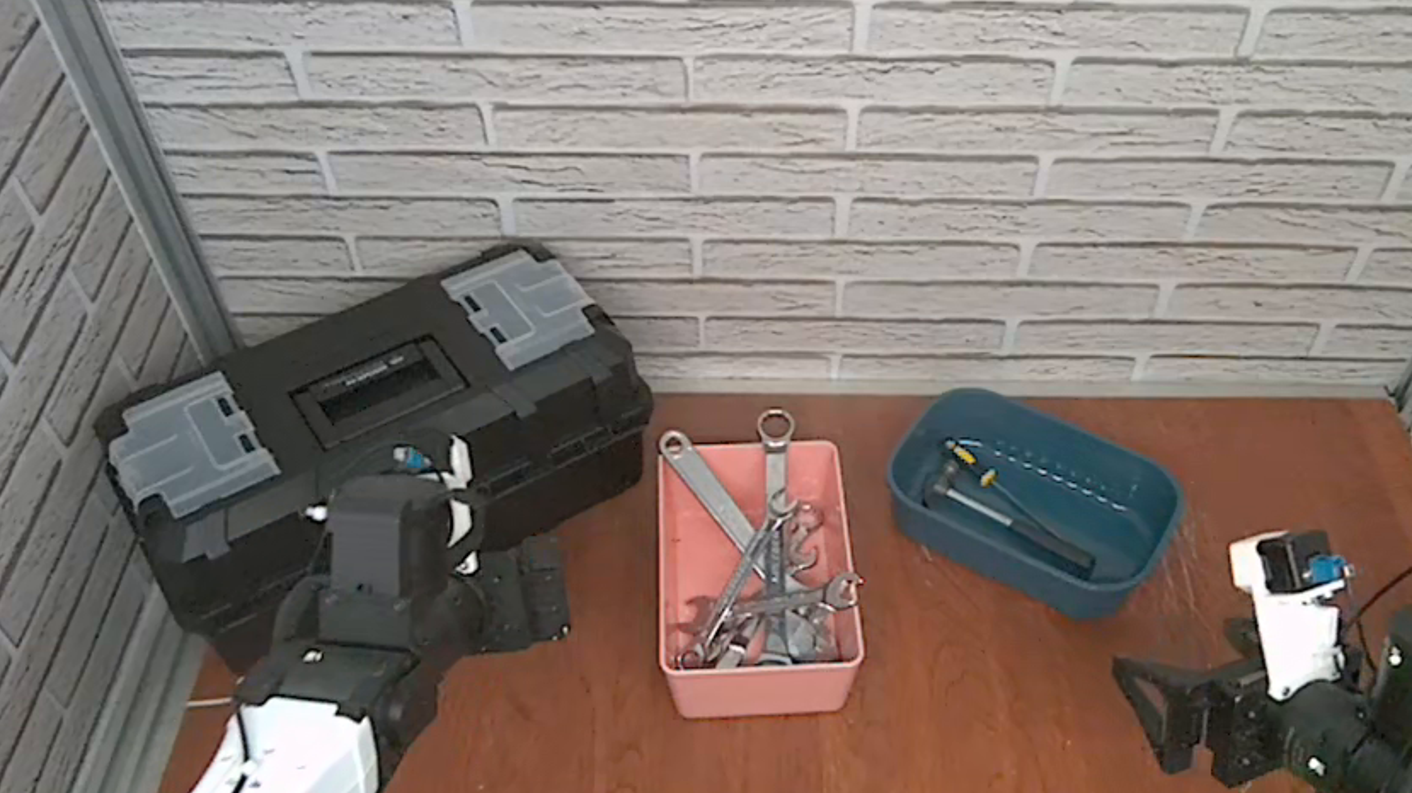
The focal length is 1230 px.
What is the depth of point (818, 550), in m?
1.095
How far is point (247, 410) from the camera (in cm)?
96.4
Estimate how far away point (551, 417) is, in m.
1.003
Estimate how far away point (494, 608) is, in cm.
77.7
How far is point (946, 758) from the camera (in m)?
0.975
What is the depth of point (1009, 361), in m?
1.252
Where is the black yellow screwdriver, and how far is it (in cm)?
(958, 446), 115.7 cm
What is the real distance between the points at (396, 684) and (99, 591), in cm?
55.7
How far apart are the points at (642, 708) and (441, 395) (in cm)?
29.7
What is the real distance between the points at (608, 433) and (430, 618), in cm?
36.8
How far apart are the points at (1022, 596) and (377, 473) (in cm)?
54.5
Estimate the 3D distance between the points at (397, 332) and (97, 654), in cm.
36.6
